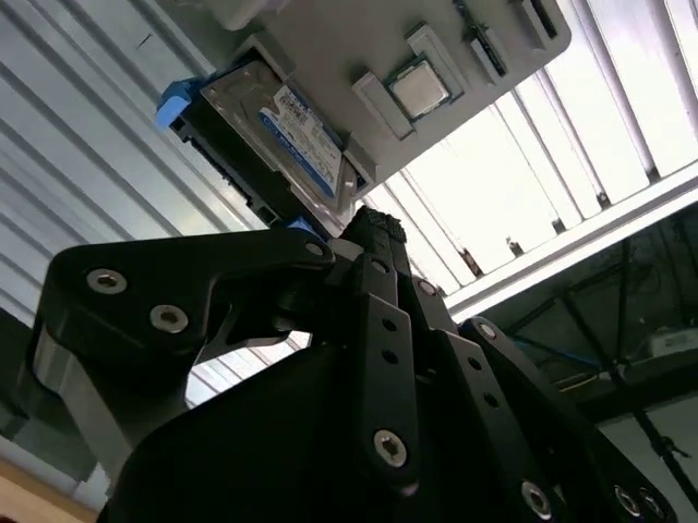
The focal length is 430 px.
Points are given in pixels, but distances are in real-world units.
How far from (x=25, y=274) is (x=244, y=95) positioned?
355 millimetres

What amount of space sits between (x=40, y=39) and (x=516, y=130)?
361 mm

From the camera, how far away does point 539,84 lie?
0.32 m

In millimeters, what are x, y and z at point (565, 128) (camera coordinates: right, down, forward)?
(169, -102, 332)

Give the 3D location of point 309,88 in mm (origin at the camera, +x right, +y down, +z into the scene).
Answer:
(-28, -124, 314)

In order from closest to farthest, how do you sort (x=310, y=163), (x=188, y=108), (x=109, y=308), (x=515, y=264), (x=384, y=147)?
(x=109, y=308), (x=188, y=108), (x=310, y=163), (x=384, y=147), (x=515, y=264)

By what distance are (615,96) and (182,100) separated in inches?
12.15

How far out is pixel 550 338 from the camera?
145.9cm

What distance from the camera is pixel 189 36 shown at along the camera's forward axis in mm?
303

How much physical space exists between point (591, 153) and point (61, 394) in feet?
1.24

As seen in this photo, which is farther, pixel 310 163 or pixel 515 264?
pixel 515 264

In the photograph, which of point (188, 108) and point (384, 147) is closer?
point (188, 108)

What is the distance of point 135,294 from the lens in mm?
74

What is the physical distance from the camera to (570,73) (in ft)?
1.02

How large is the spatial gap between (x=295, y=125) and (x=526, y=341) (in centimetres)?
134.2

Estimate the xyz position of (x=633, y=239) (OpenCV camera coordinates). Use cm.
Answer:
(85.4, -6.1, 127.9)

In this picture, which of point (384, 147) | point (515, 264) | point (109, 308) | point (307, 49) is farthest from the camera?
point (515, 264)

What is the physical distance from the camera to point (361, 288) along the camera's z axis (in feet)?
0.35

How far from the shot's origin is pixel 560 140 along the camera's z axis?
13.24 inches

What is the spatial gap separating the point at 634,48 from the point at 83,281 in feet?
1.21

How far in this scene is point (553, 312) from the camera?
4.616 ft

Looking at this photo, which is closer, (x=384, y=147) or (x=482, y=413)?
(x=482, y=413)

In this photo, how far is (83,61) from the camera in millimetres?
320
